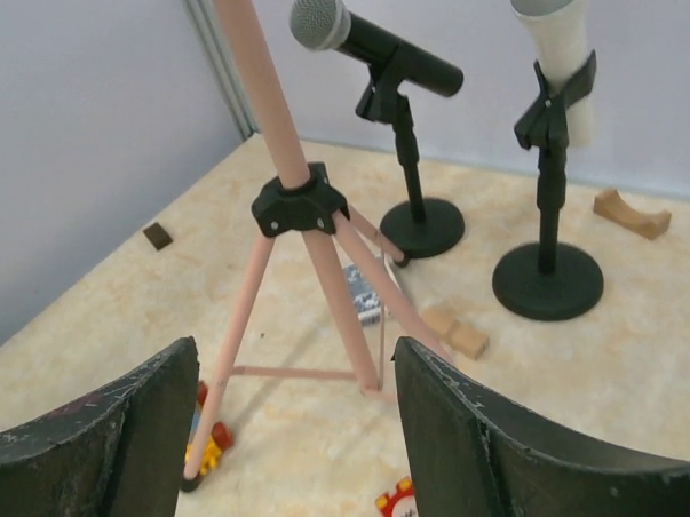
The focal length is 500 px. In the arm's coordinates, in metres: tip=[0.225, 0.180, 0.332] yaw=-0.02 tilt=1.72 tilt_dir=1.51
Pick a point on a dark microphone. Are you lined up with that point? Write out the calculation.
Dark microphone: pixel (327, 28)
Going straight down, the gripper lands: below the picture
Gap right in the picture ≈ 0.021 m
Gap up in the picture ≈ 0.360 m
Picture right, in the arm's axes = (cos(yaw), sin(yaw)) = (cos(-0.02), sin(-0.02)) = (1.000, -0.020)
Picture up, in the arm's axes = (-sin(yaw), cos(yaw)) = (0.020, 1.000)
Move = gap right × picture right + gap up × picture up = 0.021 × (1.000, -0.020) + 0.360 × (0.020, 1.000) = (0.028, 0.360) m
New position = tip + move = (0.225, 0.180) + (0.028, 0.360) = (0.253, 0.540) m
Distance to move = √(0.028² + 0.360²) = 0.361 m
Lined up (within 0.02 m)? 0.361 ≥ 0.02, so no
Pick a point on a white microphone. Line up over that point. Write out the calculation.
White microphone: pixel (566, 45)
Going straight down, the gripper lands: below the picture
Gap right in the picture ≈ 0.185 m
Gap up in the picture ≈ 0.270 m
Picture right, in the arm's axes = (cos(yaw), sin(yaw)) = (cos(-0.02), sin(-0.02)) = (1.000, -0.020)
Picture up, in the arm's axes = (-sin(yaw), cos(yaw)) = (0.020, 1.000)
Move = gap right × picture right + gap up × picture up = 0.185 × (1.000, -0.020) + 0.270 × (0.020, 1.000) = (0.190, 0.266) m
New position = tip + move = (0.225, 0.180) + (0.190, 0.266) = (0.415, 0.446) m
Distance to move = √(0.190² + 0.266²) = 0.327 m
Lined up before the move (within 0.02 m)? 0.327 ≥ 0.02, so no
